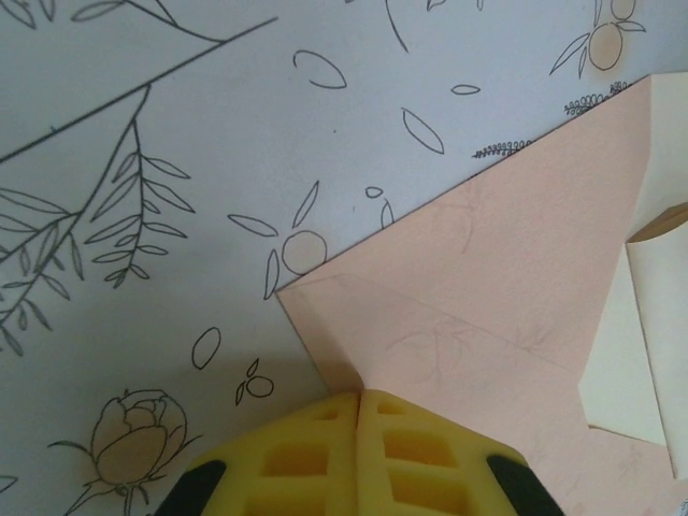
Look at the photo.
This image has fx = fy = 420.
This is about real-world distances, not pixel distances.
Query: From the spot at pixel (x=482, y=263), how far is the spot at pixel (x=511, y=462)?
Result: Just about 1.9 inches.
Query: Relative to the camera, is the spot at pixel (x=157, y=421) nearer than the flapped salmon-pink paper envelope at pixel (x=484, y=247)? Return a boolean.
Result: True
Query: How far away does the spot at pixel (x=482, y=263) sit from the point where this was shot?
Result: 3.9 inches from the camera.
